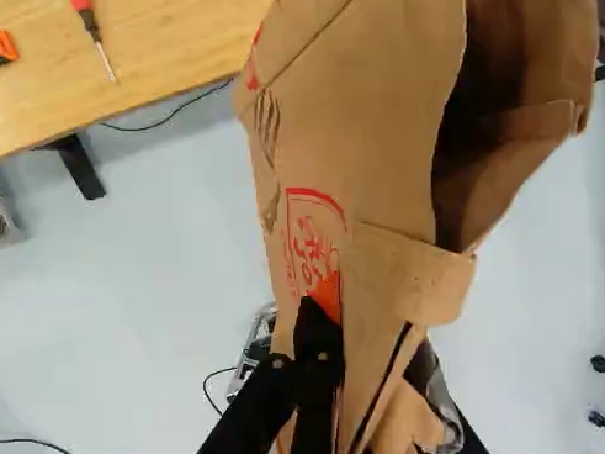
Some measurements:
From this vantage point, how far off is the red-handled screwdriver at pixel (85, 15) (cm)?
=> 47.6 centimeters
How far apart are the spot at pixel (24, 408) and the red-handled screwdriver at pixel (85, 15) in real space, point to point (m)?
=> 1.657 meters
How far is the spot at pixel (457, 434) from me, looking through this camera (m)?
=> 0.086 meters
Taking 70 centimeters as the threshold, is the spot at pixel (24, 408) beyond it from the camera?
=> Yep
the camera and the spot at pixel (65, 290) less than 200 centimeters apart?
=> Yep
